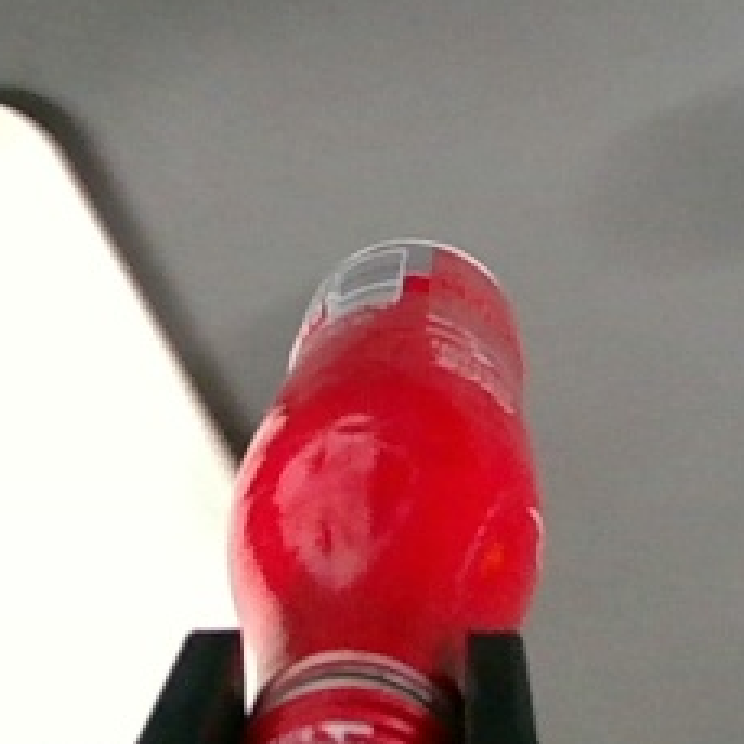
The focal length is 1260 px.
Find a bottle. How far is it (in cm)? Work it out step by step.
Position in the image: (388, 524)
Edges: (237, 603), (526, 609)
Span in the image = √((526 - 237)² + (609 - 603)²) = 289 px
Real span ≈ 4.0 cm
Depth = focal length · real span / span in the image = 1260 · 4.0 / 289 = 17.4 cm
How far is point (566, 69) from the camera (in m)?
0.405
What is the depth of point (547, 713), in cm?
47.2
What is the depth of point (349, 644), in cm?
15.0
